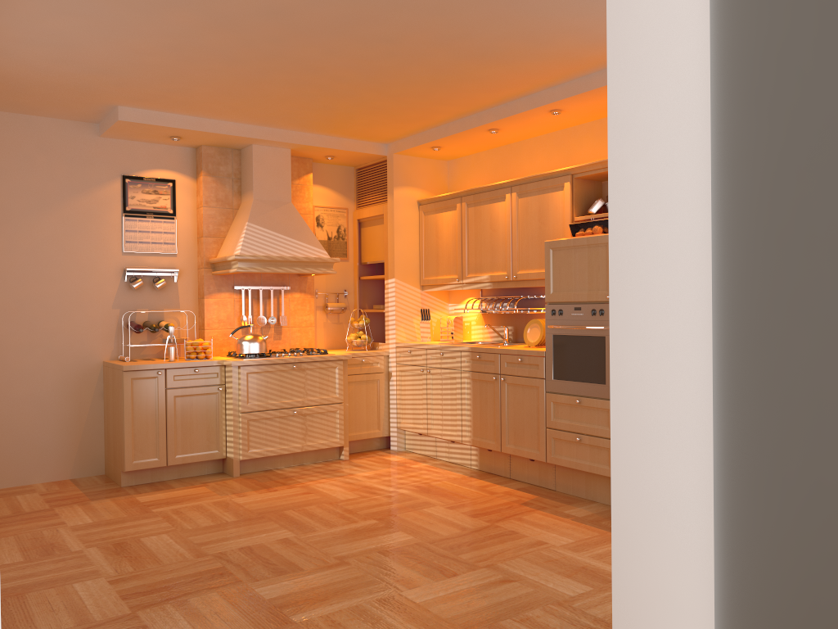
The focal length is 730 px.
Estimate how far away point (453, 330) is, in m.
6.329
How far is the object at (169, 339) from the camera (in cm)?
546.2
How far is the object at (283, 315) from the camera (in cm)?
626.5
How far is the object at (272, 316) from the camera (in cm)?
621.9
